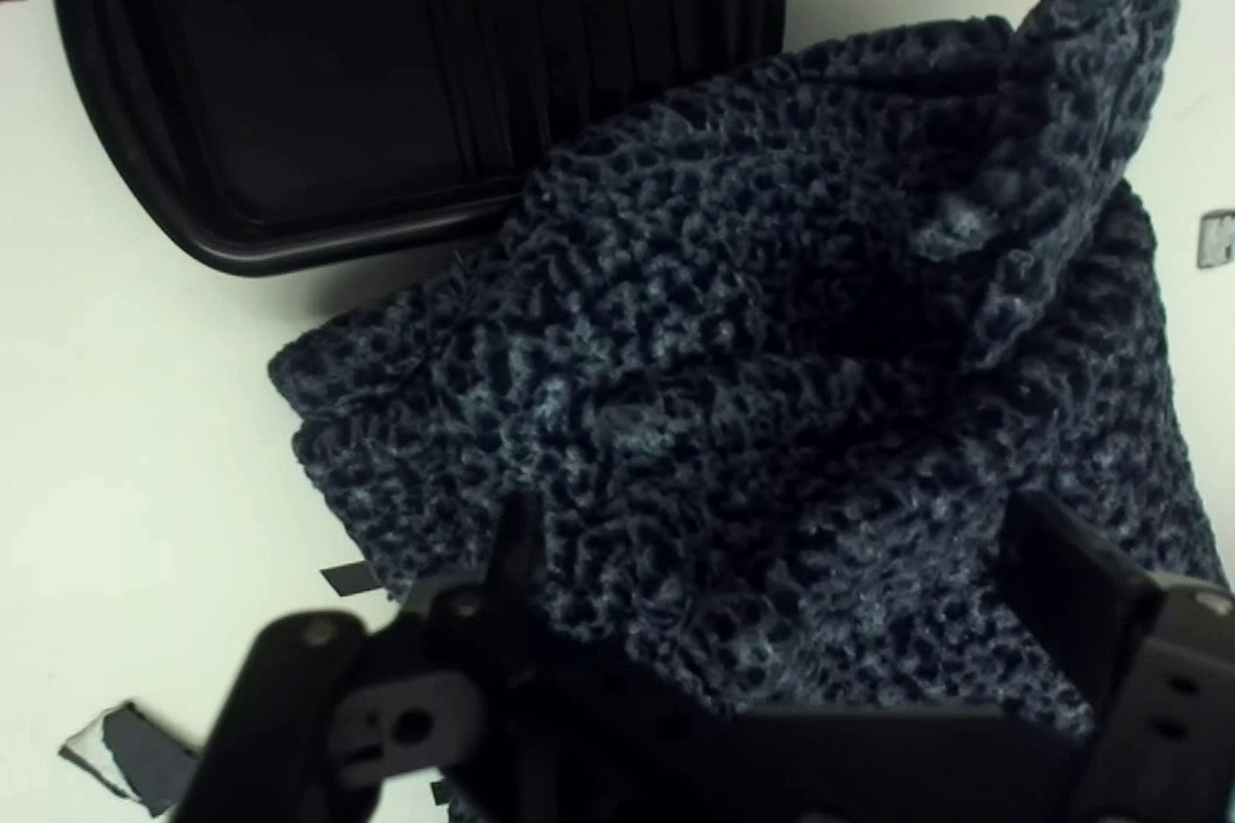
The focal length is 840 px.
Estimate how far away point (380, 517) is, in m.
0.337
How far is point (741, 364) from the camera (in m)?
0.273
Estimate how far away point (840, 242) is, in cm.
31.1
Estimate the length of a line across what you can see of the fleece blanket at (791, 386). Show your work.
Actual size ≈ 31.0 cm
Endpoints: (300, 427), (1167, 356)
Apparent size = sqrt((1167 - 300)^2 + (427 - 356)^2) = 870 px
